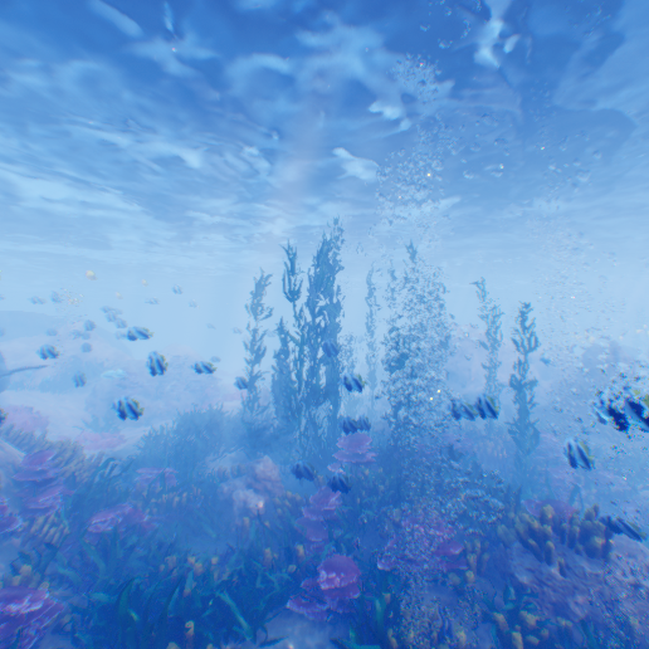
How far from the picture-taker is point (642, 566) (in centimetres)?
725

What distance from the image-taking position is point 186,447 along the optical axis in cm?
1531

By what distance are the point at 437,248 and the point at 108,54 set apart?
98.1ft

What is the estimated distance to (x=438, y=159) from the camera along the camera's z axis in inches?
674

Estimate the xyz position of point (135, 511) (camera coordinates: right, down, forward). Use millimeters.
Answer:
(-4452, 4363, 10078)

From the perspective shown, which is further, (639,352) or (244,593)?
(639,352)

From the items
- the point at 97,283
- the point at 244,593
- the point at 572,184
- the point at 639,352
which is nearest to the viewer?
the point at 244,593

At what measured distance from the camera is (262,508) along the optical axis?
10918 mm

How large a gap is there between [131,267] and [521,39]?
4868 cm

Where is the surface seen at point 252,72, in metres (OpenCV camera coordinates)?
(-2.13, -7.50, 11.50)

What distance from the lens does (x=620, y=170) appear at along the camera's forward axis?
17897 mm

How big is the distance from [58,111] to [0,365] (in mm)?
11145

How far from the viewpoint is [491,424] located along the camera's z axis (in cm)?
1615

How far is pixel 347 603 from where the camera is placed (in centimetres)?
752

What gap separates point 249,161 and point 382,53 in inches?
350

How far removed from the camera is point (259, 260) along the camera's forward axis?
144ft

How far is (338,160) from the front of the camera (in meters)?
17.5

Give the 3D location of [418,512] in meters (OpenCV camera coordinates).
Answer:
(1.99, 3.91, 8.70)

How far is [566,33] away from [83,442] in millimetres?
22525

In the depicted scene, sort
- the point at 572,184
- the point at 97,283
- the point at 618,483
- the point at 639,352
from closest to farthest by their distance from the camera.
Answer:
the point at 618,483 < the point at 572,184 < the point at 639,352 < the point at 97,283

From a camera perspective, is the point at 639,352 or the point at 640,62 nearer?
the point at 640,62

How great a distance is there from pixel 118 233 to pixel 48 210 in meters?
6.06

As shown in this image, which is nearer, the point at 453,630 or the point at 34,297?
the point at 453,630
